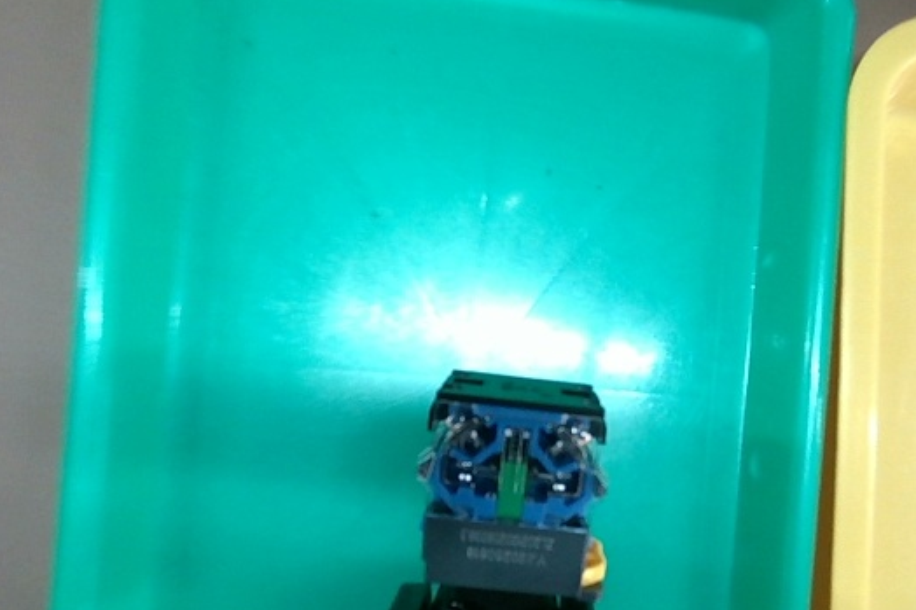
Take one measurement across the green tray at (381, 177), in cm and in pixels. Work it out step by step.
Actual size ≈ 24.8 cm
Edge pixels: (78, 336), (824, 389)
Apparent size = sqrt((824 - 78)^2 + (389 - 336)^2) = 748 px
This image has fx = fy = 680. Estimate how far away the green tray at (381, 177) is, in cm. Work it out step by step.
Depth = focal length * actual size / apparent size = 680 * 24.8 / 748 = 22.5 cm
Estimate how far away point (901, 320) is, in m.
0.270
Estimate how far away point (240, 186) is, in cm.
23.9
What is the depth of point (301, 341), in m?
0.241
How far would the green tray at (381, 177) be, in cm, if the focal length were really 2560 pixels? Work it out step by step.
Depth = focal length * actual size / apparent size = 2560 * 24.8 / 748 = 84.9 cm
